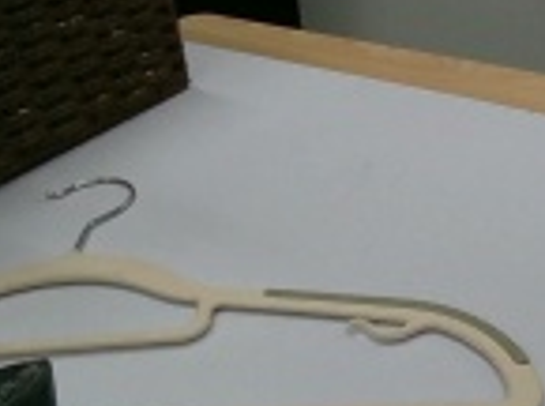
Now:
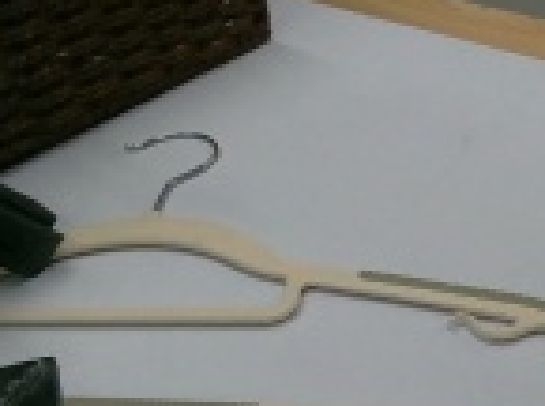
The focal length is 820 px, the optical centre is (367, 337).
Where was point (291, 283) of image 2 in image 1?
[202, 305]
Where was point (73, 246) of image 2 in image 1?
[0, 286]
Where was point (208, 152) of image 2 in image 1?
[126, 195]
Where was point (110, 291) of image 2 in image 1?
[36, 322]
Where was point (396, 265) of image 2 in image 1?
[301, 282]
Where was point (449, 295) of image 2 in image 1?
[347, 304]
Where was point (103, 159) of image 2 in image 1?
[30, 205]
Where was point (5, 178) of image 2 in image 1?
out of view
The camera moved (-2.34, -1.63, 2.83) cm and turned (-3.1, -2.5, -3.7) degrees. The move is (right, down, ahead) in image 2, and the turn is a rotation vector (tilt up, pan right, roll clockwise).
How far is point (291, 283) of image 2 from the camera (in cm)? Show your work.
In image 1: (202, 305)
Lens distortion: small
With the camera's turn undone = (202, 305) rotated by (3.1, 2.5, 3.7) degrees = (242, 251)
Parallax in x = 242 - 291 = -49 px
Pixels from centre = 242 - 367 = -125 px
Depth = (focal length * move right - pixels from centre * move ahead) / parallax = (820 * (-2.34) - (-125) * 2.83) / (-49) = (-1918.8 - (-353.75)) / (-49) = -1565.05 / (-49) = 31.9 cm
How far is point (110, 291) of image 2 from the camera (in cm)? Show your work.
In image 1: (36, 322)
Lens distortion: small
With the camera's turn undone = (36, 322) rotated by (3.1, 2.5, 3.7) degrees = (79, 258)
Parallax in y = 258 - 291 = -33 px
Pixels from centre = 258 - 337 = -79 px
Depth = (focal length * move down - pixels from centre * move ahead) / parallax = (820 * (-1.63) - (-79) * 2.83) / (-33) = (-1336.6 - (-223.57)) / (-33) = -1113.03 / (-33) = 33.7 cm
